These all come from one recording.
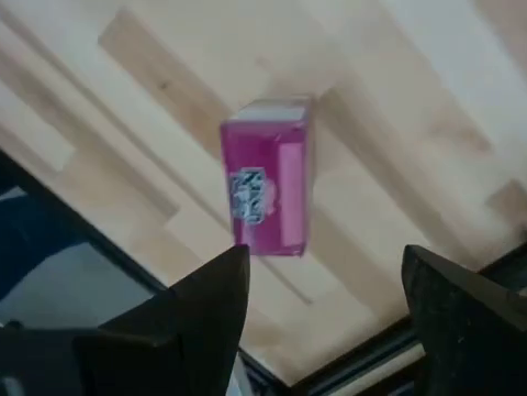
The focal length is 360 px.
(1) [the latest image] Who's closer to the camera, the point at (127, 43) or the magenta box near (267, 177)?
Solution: magenta box near (267, 177)
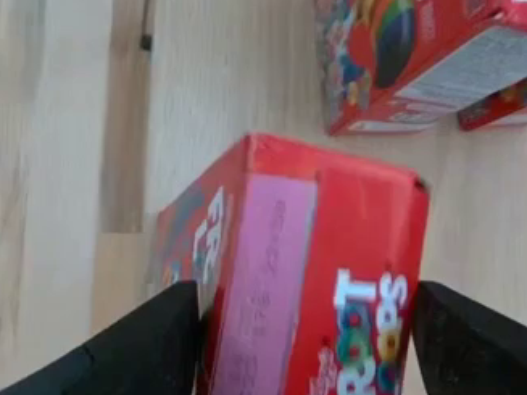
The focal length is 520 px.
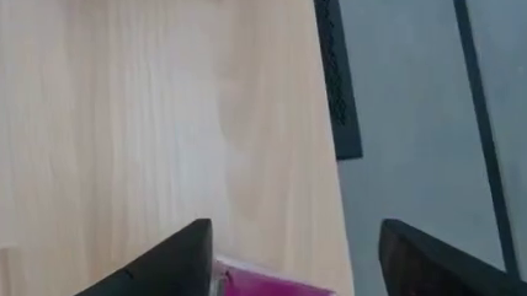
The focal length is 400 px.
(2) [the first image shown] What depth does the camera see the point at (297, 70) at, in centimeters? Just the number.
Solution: 27.8
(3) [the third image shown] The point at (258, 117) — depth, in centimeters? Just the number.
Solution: 26.2
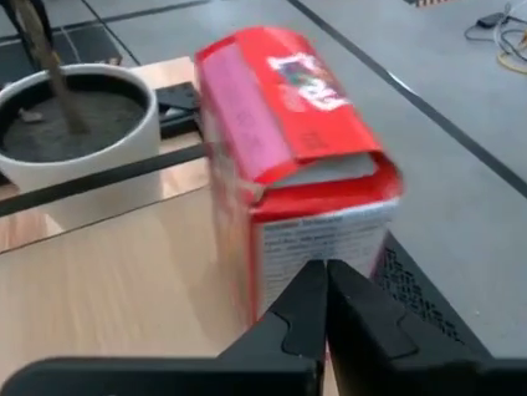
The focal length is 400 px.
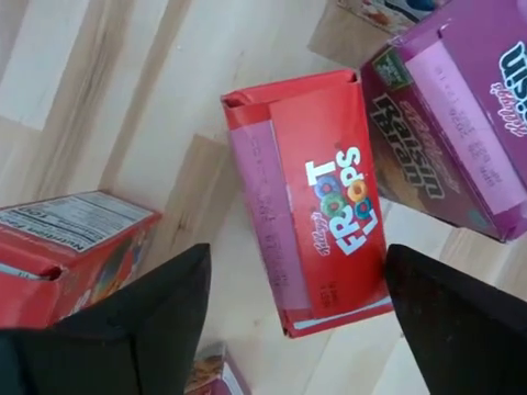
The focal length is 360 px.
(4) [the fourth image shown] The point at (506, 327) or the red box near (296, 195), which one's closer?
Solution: red box near (296, 195)
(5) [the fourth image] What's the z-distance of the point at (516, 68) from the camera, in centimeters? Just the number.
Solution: 218.3
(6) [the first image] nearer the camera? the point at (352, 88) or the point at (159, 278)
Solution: point at (352, 88)
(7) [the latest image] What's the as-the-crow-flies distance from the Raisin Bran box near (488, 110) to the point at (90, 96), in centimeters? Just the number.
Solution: 21.2
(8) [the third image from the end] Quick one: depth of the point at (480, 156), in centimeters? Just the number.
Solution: 163.9
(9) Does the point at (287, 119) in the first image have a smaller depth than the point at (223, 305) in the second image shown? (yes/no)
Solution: no
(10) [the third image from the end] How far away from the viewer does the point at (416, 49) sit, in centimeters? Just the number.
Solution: 160.3
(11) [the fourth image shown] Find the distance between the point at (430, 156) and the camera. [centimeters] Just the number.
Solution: 170.7
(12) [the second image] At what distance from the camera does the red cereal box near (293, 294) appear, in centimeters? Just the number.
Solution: 9.1
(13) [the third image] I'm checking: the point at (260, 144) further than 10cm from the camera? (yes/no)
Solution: yes
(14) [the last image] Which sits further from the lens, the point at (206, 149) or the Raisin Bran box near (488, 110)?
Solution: point at (206, 149)
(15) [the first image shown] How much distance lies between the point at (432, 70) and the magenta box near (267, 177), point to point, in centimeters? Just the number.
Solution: 17.3
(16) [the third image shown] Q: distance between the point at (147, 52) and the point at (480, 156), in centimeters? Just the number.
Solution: 169.9
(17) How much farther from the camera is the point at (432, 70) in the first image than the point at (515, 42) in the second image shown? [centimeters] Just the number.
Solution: 12.5
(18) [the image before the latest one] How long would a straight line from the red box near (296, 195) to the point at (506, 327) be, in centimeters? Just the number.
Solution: 135.7
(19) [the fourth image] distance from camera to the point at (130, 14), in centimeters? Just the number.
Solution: 264.3
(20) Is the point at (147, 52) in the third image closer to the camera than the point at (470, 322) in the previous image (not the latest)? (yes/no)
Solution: yes
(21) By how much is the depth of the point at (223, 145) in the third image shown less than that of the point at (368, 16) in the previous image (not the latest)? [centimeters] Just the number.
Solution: 237.1
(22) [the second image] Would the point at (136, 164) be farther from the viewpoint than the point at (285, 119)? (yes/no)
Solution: yes
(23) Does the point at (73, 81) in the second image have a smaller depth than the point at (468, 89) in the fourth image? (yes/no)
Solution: yes
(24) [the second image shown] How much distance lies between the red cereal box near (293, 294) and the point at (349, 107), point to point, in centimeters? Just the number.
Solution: 13.1
